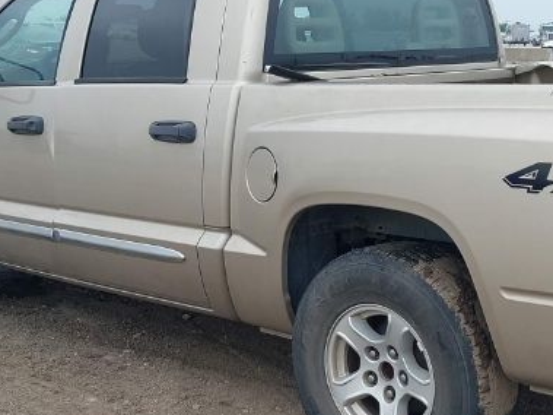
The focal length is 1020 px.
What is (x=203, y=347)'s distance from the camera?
5220 mm

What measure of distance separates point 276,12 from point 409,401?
5.23ft

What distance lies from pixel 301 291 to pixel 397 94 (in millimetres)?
928

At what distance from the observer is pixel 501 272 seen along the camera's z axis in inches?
120

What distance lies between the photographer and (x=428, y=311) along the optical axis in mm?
3286

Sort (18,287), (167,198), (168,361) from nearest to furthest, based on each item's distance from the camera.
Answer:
(167,198)
(168,361)
(18,287)

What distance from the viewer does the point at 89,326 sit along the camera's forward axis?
564 cm

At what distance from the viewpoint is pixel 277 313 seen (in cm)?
394

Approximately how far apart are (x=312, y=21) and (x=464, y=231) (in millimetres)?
1436

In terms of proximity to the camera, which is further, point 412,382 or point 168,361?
point 168,361

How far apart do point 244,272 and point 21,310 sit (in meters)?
2.47

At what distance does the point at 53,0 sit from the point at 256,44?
1407 millimetres

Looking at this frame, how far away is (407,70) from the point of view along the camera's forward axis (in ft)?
14.6

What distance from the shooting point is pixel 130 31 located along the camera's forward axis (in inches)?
178

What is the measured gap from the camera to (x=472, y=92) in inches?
127

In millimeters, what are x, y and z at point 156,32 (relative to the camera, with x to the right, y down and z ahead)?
(-485, -716, 4357)

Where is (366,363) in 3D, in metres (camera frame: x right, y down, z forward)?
(0.32, 0.55, 3.60)

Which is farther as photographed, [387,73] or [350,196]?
[387,73]

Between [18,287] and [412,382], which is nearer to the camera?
[412,382]

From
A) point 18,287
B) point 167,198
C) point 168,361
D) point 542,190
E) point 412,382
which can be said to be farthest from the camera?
point 18,287

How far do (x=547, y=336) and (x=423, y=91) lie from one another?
915mm

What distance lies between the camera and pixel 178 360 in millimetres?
5045

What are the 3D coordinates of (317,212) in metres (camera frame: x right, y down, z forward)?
(0.15, 0.02, 3.77)
